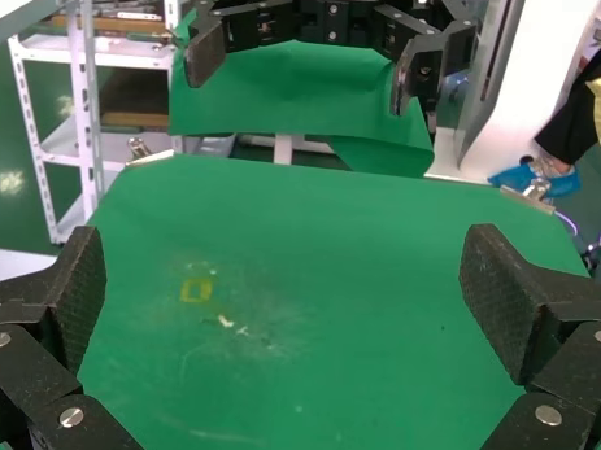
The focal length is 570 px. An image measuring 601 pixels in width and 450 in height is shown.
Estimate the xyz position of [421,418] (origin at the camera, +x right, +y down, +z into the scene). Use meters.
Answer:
(0.102, 0.166, 0.503)

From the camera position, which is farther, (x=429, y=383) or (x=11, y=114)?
(x=11, y=114)

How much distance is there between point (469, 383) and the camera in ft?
1.77

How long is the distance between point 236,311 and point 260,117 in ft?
2.89

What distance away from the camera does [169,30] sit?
1.41 m

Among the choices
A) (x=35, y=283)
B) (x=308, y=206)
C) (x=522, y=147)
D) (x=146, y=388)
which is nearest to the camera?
(x=35, y=283)

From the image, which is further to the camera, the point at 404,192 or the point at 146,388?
the point at 404,192

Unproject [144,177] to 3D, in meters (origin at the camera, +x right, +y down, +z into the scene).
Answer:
(-0.210, -0.065, 0.742)

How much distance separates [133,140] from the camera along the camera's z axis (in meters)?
1.82

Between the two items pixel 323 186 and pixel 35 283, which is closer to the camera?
pixel 35 283

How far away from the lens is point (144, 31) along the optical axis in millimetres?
1487

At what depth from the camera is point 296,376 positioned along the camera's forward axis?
0.52 metres

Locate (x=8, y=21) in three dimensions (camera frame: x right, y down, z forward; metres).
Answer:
(-0.240, -0.167, 0.434)

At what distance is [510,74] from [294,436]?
4.990 feet

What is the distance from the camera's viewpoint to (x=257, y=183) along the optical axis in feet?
2.52

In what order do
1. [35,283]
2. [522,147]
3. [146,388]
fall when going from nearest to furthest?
[35,283], [146,388], [522,147]

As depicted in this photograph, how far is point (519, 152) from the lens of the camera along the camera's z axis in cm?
185.4

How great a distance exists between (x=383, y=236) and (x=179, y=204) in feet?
0.84

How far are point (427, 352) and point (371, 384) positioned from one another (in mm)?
73

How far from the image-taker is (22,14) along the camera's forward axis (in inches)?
17.95

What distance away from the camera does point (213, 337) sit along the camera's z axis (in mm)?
541

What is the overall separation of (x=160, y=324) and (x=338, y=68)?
920mm

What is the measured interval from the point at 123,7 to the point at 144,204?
43.61 inches
